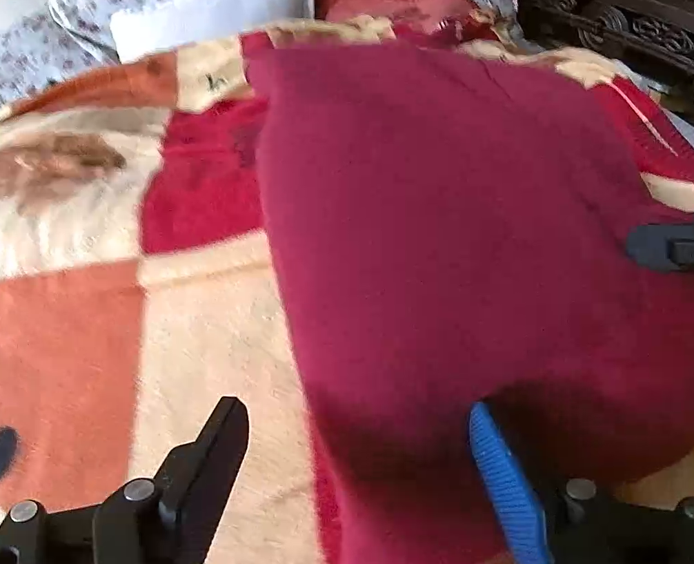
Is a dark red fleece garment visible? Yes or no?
Yes.
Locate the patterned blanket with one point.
(37, 353)
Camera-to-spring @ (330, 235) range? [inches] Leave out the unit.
No spring in view.
